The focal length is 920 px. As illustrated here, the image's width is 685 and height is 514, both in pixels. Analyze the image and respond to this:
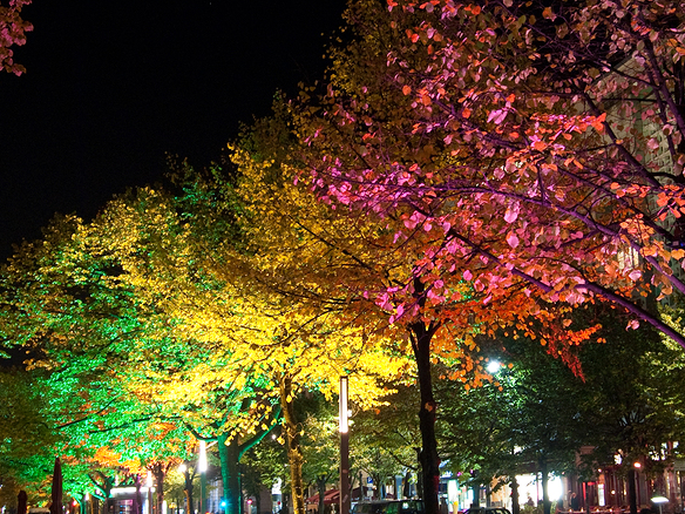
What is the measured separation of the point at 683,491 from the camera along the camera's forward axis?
52.4m

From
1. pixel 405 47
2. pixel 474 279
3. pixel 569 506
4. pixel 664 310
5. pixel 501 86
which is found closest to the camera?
pixel 501 86

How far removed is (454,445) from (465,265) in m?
34.0

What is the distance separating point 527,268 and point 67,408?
23633 mm

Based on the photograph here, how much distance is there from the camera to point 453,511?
230 ft

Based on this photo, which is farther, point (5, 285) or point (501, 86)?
point (5, 285)

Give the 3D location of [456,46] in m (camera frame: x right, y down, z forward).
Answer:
(1.30, -2.39, 10.43)

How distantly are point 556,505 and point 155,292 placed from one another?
145 feet

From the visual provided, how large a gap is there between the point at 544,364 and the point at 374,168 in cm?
3039

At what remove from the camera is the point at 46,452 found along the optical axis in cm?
4119

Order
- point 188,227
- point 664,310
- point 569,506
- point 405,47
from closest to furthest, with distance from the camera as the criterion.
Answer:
1. point 405,47
2. point 188,227
3. point 664,310
4. point 569,506

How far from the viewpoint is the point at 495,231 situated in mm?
11730

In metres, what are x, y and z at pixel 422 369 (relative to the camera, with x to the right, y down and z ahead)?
(1.36, 1.90, 15.58)

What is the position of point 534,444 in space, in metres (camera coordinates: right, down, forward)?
(8.74, 8.53, 41.53)

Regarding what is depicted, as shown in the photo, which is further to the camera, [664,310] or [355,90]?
[664,310]

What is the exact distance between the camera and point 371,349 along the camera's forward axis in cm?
1836

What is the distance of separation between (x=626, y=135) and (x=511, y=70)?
2.27 meters

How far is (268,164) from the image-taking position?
793 inches

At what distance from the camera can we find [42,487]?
7539 centimetres

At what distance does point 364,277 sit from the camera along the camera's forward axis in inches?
616

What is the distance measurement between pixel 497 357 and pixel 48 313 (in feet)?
75.0

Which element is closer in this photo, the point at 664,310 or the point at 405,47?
the point at 405,47

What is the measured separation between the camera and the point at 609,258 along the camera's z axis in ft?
31.3
